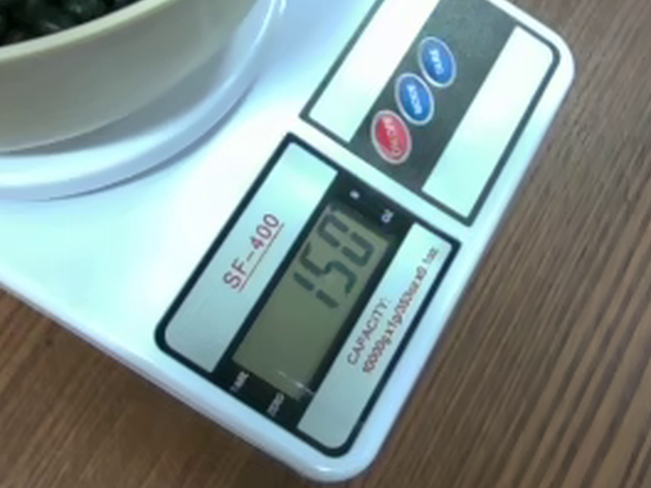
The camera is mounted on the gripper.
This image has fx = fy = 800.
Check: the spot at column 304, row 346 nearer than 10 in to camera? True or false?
True
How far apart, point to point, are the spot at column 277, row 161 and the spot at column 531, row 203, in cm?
About 8.2 cm, straight-line.
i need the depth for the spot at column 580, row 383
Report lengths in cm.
It's roughly 23.0 cm from the lens.
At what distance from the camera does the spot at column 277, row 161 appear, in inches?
That's 8.5 in.
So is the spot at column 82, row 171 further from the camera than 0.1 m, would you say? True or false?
True
